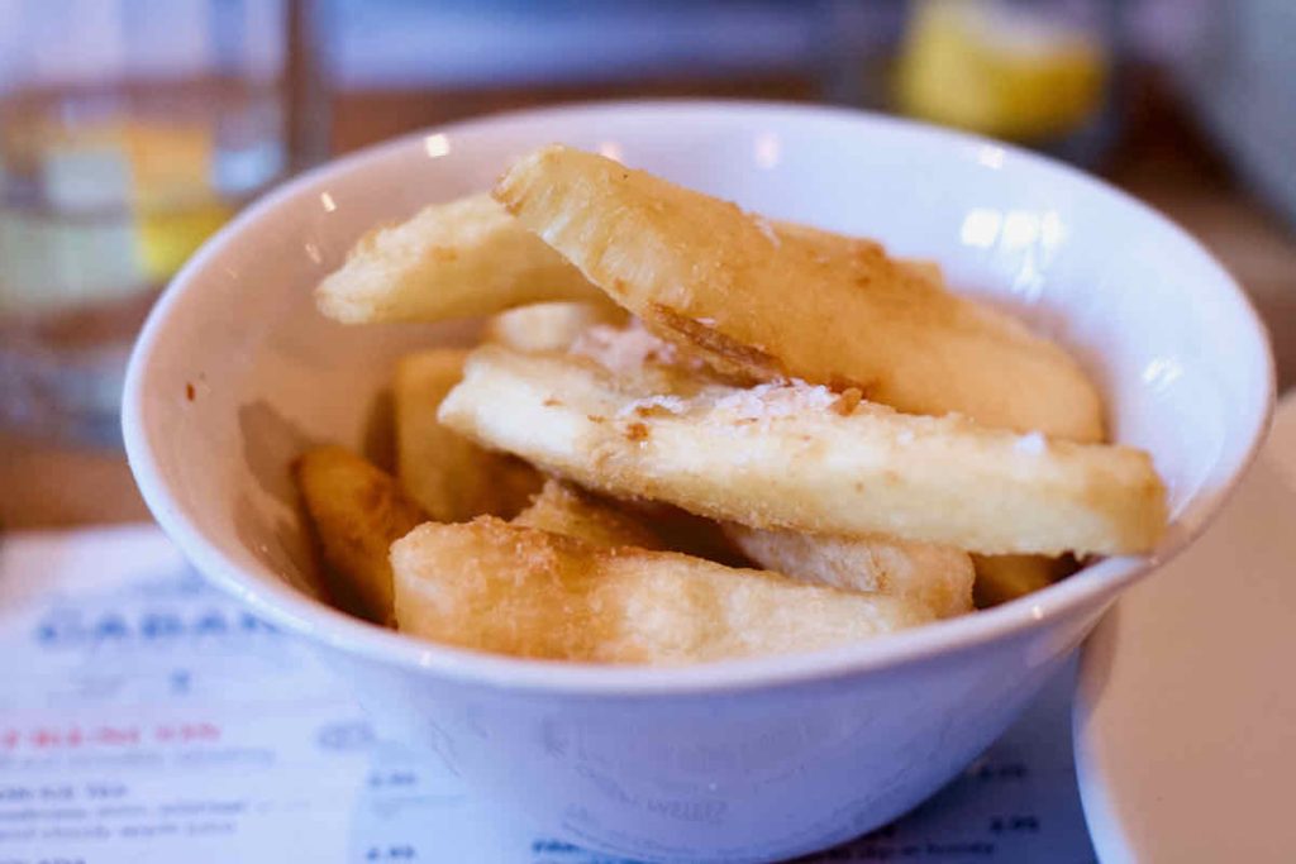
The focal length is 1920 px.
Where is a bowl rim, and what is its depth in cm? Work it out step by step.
Pixel: (643, 682)
Endpoints: (129, 464), (1234, 480)
Apparent size = √((1234 − 129)² + (480 − 464)²) = 1105 px
Physical size ≈ 13.7 cm
Distance from the camera = focal length × physical size ÷ apparent size = 1920 × 13.7 ÷ 1105 = 23.8 cm
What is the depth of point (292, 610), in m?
0.240
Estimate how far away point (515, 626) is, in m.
0.247
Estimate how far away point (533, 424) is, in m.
0.269
